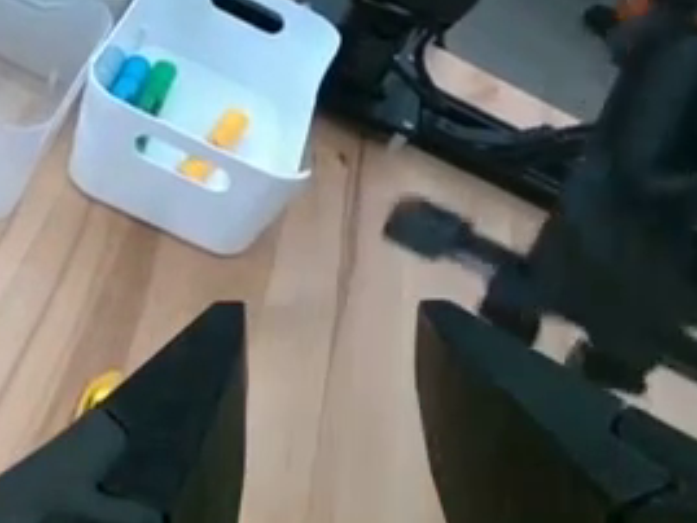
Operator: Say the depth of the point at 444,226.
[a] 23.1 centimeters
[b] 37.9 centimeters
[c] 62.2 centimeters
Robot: b
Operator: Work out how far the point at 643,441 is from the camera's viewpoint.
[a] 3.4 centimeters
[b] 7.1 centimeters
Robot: b
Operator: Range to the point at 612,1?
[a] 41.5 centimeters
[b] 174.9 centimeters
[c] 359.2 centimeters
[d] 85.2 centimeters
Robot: c
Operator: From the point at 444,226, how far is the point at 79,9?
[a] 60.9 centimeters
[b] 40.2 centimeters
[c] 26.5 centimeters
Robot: c
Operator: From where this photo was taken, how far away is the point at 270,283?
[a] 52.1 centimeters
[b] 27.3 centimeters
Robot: a
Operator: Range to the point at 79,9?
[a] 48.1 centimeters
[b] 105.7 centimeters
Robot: a
